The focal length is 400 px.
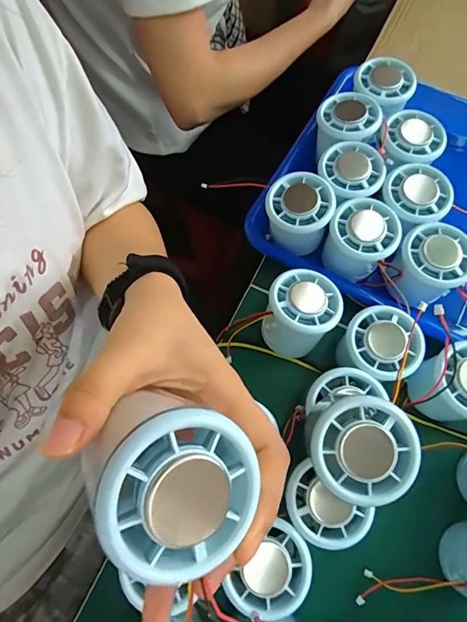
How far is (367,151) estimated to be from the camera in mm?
347

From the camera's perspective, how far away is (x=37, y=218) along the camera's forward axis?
0.27 m

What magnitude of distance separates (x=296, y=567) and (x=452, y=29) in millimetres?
707

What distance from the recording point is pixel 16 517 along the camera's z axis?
395 millimetres

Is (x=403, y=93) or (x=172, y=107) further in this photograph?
(x=172, y=107)

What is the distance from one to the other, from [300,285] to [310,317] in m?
0.03

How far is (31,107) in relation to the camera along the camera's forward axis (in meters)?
0.25

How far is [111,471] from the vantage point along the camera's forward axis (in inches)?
5.04

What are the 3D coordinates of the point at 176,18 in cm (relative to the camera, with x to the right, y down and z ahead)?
(-5.1, -26.3, 36.1)

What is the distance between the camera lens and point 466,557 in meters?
0.29

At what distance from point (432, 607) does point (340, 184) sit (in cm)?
33.4

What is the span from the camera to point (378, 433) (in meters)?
0.22

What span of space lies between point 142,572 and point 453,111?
0.47 m

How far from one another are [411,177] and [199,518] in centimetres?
31.4

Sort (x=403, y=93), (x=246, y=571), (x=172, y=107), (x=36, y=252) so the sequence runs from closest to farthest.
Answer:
(x=246, y=571)
(x=36, y=252)
(x=403, y=93)
(x=172, y=107)

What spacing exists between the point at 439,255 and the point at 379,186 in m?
0.08

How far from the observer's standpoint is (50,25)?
10.12 inches

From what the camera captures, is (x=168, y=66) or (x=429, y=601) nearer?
(x=429, y=601)

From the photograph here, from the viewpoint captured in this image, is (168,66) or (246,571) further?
(168,66)

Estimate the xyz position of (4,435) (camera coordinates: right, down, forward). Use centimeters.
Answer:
(-19.8, 10.7, 34.7)

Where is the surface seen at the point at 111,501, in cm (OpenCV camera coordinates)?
(-3.8, 6.0, 12.6)

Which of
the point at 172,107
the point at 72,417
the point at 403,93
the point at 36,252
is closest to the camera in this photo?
the point at 72,417

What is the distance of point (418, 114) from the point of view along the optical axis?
357mm
